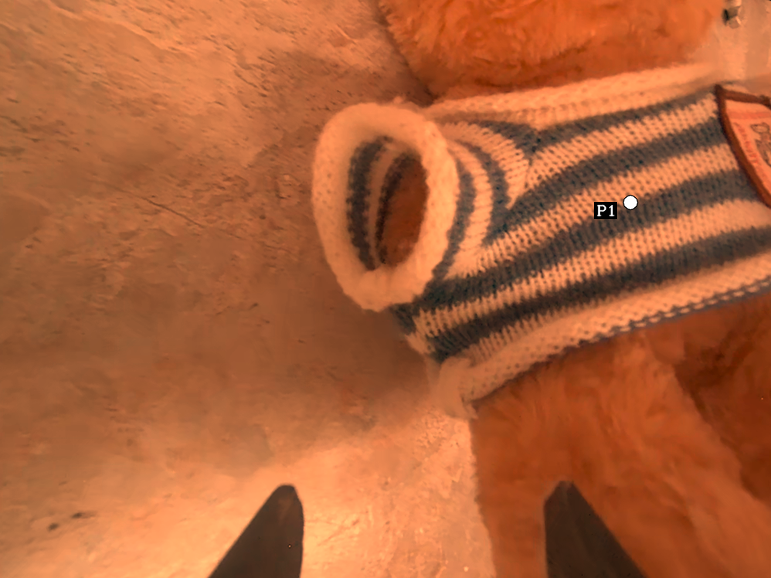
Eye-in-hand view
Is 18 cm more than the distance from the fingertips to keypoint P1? Yep.
